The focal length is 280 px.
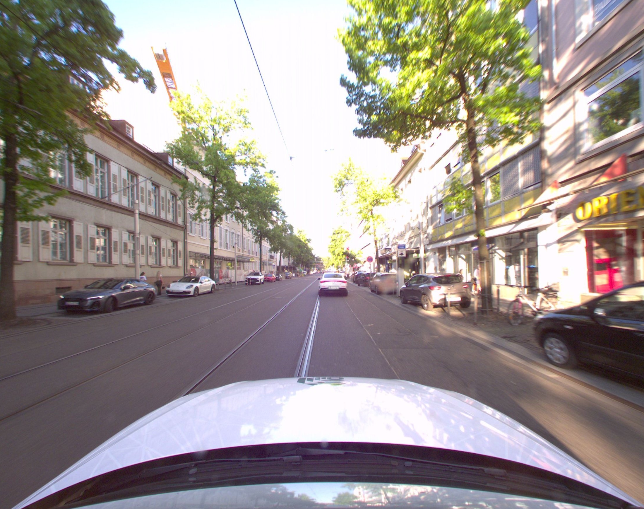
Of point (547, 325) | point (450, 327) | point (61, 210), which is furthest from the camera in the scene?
point (61, 210)

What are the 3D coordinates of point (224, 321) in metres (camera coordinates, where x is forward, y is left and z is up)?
(9.04, 3.17, -2.14)

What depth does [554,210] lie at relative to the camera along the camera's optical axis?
10.9 metres

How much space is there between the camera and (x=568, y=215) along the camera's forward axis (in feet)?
33.8

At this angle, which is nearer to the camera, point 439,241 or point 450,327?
point 450,327

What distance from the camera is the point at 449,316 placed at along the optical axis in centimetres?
920

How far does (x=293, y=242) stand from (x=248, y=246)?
32.8 feet

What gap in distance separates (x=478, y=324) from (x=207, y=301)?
13249 millimetres

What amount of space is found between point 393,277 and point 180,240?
21406mm

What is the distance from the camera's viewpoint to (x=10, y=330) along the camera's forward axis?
823cm

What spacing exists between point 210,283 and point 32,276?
10176 millimetres

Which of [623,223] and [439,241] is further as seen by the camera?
[439,241]

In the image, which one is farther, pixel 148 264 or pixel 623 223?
pixel 148 264

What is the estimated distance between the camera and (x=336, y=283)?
16.6 metres

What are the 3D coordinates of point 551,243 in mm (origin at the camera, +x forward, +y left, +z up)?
(11044, -8759, 386)

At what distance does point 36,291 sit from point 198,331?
1250cm

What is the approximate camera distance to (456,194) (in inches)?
361

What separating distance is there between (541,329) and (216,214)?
2420 centimetres

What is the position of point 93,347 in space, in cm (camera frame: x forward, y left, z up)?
(608, 505, -202)

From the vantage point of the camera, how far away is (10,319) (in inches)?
346

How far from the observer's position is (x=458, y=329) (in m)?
7.50

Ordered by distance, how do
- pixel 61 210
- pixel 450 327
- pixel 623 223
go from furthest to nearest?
1. pixel 61 210
2. pixel 623 223
3. pixel 450 327

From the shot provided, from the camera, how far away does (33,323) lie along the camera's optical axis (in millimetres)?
9112
